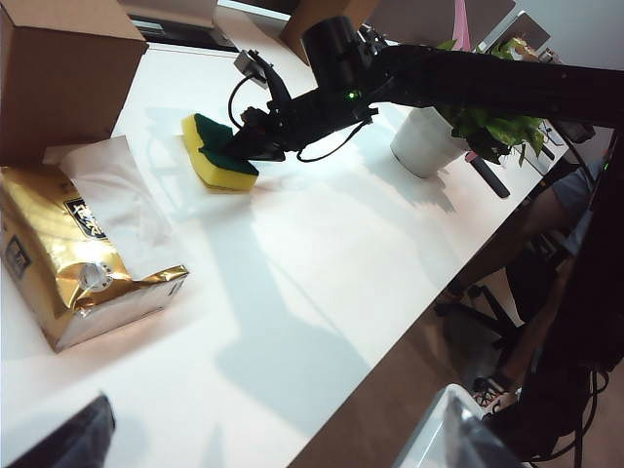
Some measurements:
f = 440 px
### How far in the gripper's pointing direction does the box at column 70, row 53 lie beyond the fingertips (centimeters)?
That'd be 25.4 centimeters.

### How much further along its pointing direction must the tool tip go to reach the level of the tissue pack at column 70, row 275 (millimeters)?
About 192 millimeters along the axis.

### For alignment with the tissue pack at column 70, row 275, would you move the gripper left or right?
I'd say left.

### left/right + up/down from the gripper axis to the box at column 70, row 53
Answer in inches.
To center the box at column 70, row 53 on the tool axis, the gripper moves 6.3 inches to the left and 1.6 inches up.

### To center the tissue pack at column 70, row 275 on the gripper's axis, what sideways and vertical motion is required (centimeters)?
It's 16.7 centimeters to the left and 9.6 centimeters down.

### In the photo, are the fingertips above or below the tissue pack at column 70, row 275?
The fingertips appear below the tissue pack at column 70, row 275 in the photo.

